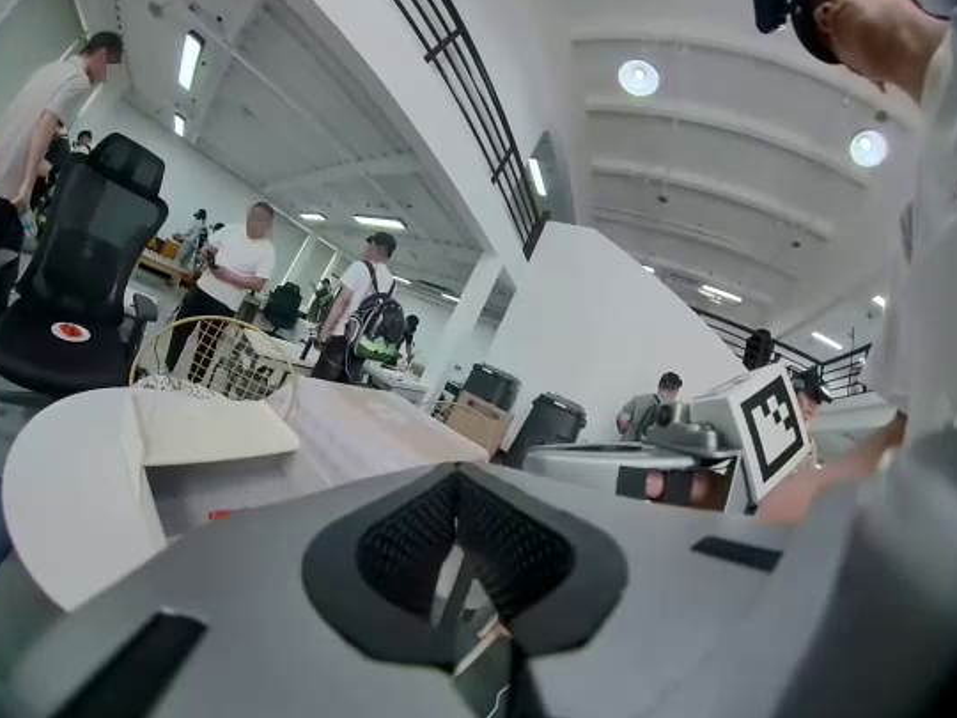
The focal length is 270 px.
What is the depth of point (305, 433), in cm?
80.5
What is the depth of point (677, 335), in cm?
282.0
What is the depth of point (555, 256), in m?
3.81
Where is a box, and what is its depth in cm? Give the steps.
Position in the image: (475, 419)
Edge pixels: (450, 410), (502, 436)
Span in the image = sqrt((502 - 450)^2 + (436 - 410)^2) = 58 px
True span ≈ 63.0 cm
Distance = focal length * true span / span in the image = 270 * 63.0 / 58 = 293.3 cm
